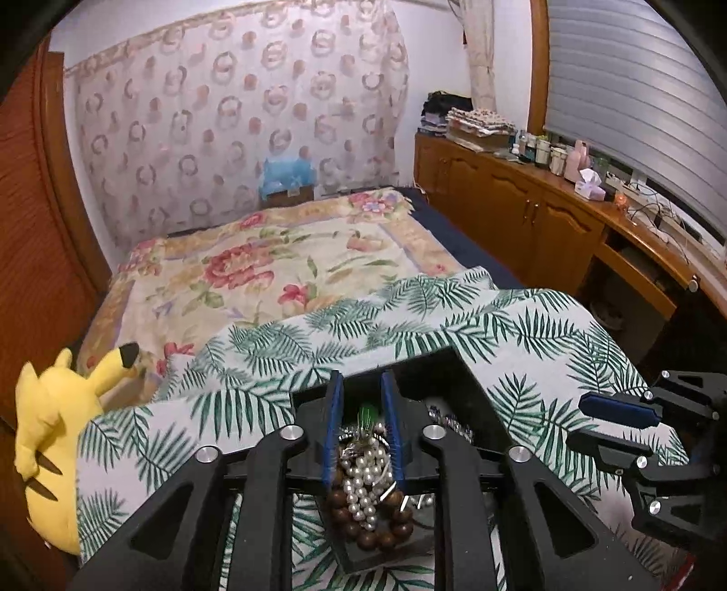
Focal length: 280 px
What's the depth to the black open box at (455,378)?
20.8 cm.
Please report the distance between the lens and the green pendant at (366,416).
20.6 cm.
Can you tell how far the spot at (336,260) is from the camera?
91.3 cm.
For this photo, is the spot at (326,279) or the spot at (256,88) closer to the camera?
The spot at (326,279).
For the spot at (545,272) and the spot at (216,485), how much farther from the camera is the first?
111.4 cm.
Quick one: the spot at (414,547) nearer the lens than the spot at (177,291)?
Yes.
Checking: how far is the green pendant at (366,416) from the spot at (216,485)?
16.3 cm.
